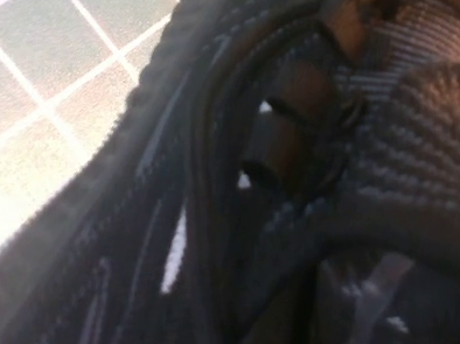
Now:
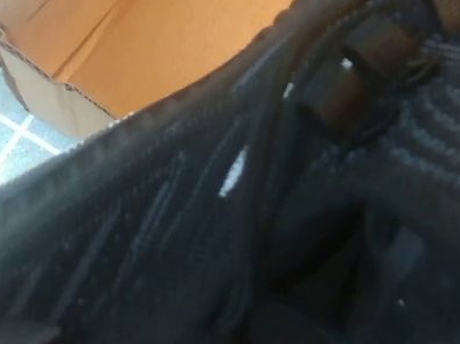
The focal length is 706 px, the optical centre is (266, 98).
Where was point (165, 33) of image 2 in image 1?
out of view
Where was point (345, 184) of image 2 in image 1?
moved
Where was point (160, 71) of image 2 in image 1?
out of view
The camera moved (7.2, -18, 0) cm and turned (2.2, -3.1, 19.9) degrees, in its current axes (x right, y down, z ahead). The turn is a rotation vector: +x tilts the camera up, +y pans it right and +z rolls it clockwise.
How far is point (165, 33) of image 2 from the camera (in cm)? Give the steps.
Match in image 1: out of view, so can't triangulate
Depth ≈ 38.8 cm
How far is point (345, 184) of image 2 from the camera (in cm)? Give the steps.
Match in image 1: it moved, so can't triangulate
Depth ≈ 10.1 cm
